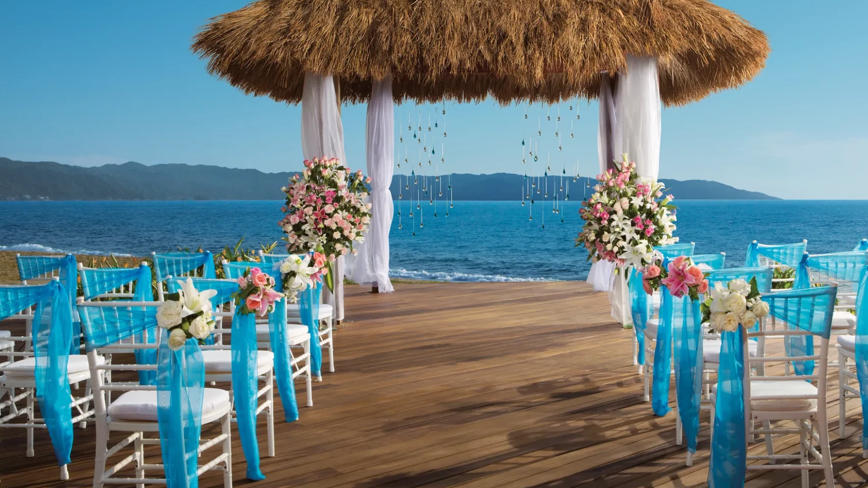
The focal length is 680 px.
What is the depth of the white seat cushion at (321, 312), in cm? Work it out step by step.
Edges: (285, 312), (333, 312)
Real size ≈ 34.3 cm
Size in the image = 333 - 285 = 48 px
Distance from the camera = focal length × real size / size in the image = 680 × 34.3 / 48 = 485.9 cm
